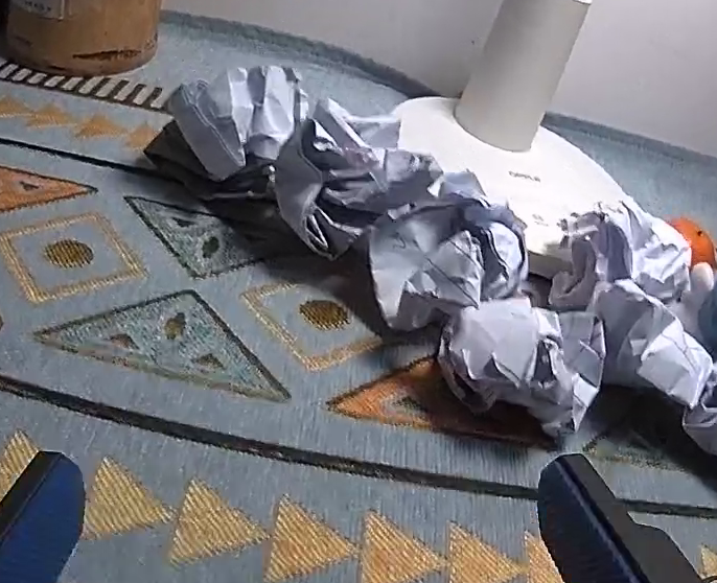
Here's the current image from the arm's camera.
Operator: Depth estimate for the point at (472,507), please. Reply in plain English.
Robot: I'd estimate 19.8cm.
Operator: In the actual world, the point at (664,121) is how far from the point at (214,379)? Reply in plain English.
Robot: That's roughly 39.1cm.
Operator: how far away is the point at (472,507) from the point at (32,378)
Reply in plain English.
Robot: I'd say 14.6cm.
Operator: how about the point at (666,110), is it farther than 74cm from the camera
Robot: No
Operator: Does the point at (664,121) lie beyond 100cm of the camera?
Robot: No
